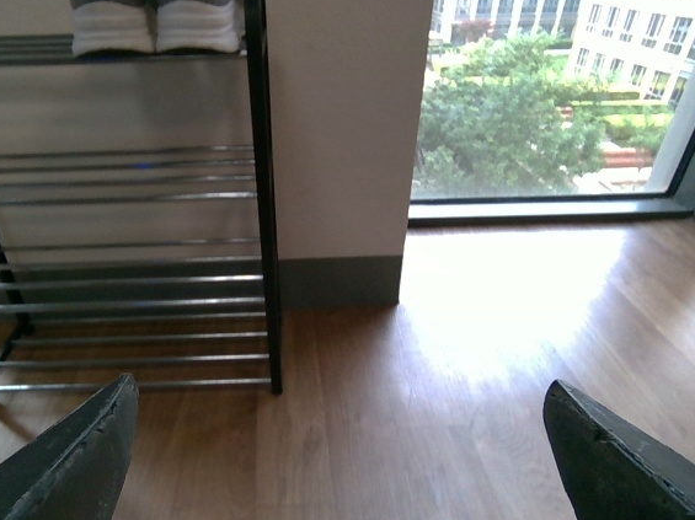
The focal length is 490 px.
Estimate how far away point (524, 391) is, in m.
0.781
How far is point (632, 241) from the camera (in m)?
1.193
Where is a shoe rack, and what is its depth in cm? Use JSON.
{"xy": [212, 331], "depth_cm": 90.9}
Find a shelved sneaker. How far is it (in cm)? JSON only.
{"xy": [111, 12], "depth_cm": 48.1}
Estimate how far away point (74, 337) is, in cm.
90.3
